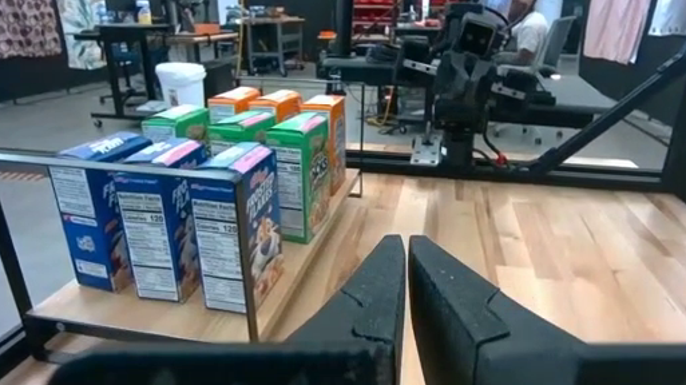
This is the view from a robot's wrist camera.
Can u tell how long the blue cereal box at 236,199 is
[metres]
0.131 metres or so.
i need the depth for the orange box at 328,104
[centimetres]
I'd say 54.6 centimetres.
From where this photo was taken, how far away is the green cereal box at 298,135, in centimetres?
42.2 centimetres.
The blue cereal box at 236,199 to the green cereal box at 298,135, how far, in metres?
approx 0.160 metres
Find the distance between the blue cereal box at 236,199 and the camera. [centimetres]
Depth: 27.2 centimetres.
